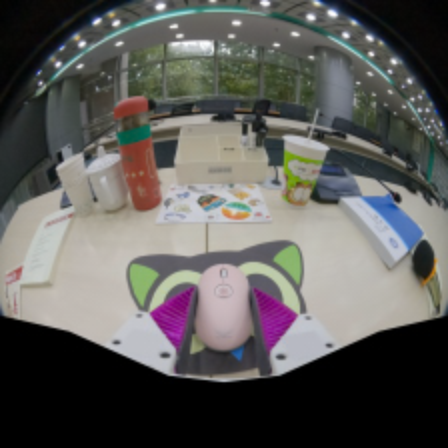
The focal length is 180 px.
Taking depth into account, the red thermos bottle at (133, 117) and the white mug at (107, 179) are 126 millimetres apart.
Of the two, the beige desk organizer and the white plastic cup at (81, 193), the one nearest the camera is the white plastic cup.
